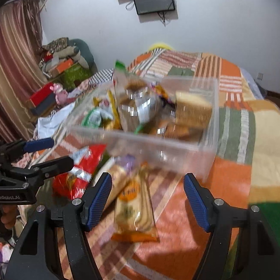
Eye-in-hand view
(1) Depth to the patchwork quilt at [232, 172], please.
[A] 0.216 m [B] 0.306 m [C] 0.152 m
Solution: C
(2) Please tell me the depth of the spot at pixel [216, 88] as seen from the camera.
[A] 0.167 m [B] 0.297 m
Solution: A
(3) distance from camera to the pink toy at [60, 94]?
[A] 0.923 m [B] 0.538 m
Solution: A
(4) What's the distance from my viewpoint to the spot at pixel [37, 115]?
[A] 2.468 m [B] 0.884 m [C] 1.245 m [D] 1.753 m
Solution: B
